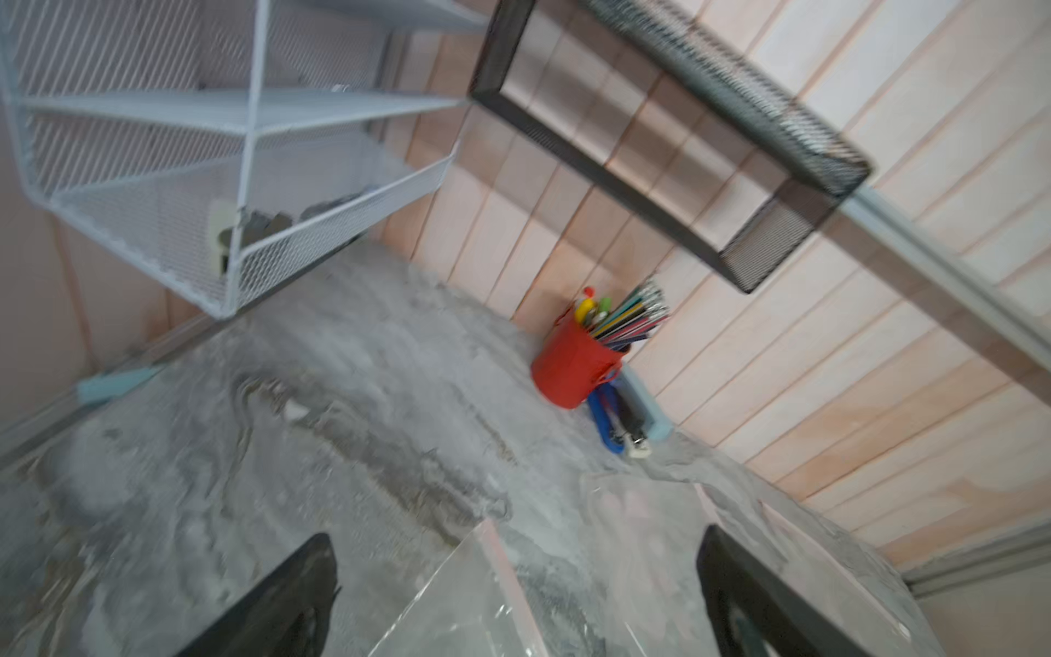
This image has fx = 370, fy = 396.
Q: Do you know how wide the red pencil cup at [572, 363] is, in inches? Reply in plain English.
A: Measured across, the red pencil cup at [572, 363] comes to 3.2 inches.
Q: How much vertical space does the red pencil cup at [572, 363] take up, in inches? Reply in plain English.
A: The red pencil cup at [572, 363] stands 3.6 inches high.
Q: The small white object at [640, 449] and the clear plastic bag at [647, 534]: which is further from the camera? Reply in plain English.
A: Between the small white object at [640, 449] and the clear plastic bag at [647, 534], the more distant from the lens is the small white object.
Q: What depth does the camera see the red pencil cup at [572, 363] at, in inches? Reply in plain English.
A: The depth of the red pencil cup at [572, 363] is 17.8 inches.
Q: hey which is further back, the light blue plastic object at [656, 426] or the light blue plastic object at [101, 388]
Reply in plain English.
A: Of the light blue plastic object at [656, 426] and the light blue plastic object at [101, 388], the more remote from the camera is the light blue plastic object at [656, 426].
